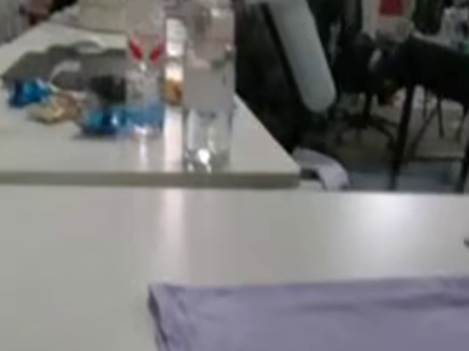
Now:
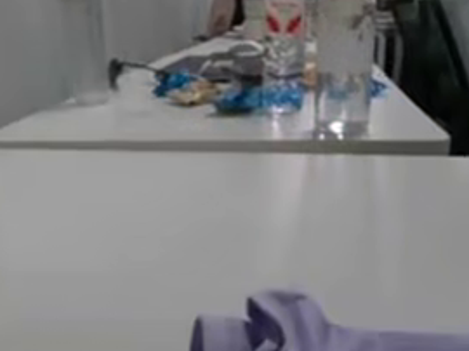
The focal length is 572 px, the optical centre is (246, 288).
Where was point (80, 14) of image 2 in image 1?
out of view
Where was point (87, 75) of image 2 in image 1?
out of view
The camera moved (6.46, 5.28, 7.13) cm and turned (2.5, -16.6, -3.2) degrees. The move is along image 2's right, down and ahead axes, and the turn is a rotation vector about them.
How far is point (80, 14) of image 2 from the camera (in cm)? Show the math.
Match in image 1: out of view, so can't triangulate
Depth by eye ≈ 89.7 cm
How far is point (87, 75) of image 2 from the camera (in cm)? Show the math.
Match in image 1: out of view, so can't triangulate
Depth by eye ≈ 93.3 cm
